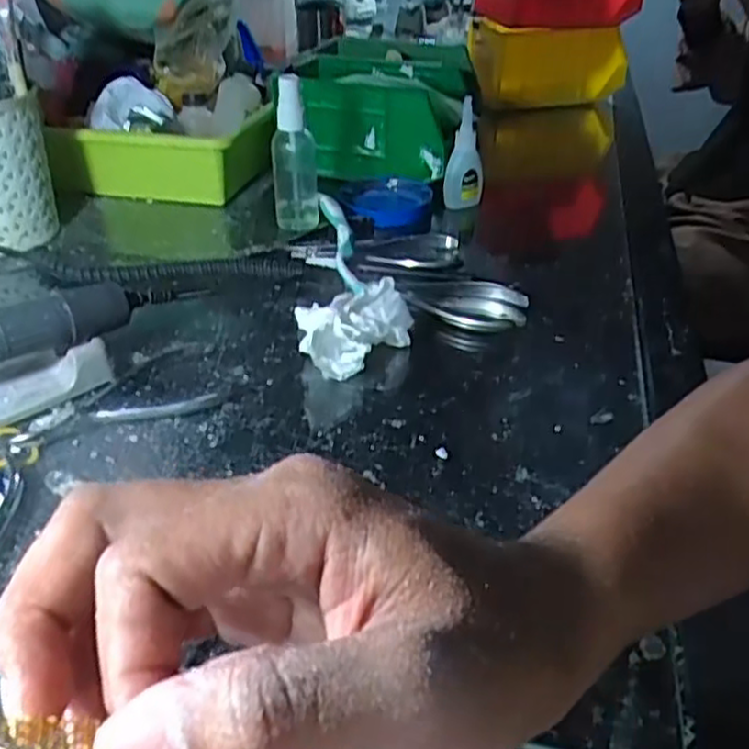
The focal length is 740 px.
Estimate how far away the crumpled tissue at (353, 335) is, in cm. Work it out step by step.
Endpoints: (299, 351), (410, 313)
Actual size ≈ 6.9 cm
Size in pixels = √((410 - 299)² + (351 - 313)²) = 117 px
Depth = focal length · actual size / size in pixels = 740 · 6.9 / 117 = 43.6 cm
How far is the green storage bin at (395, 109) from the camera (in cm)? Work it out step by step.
Endpoints: (300, 90), (476, 90)
Actual size ≈ 18.2 cm
Size in pixels = 476 - 300 = 176 px
Depth = focal length · actual size / size in pixels = 740 · 18.2 / 176 = 76.5 cm
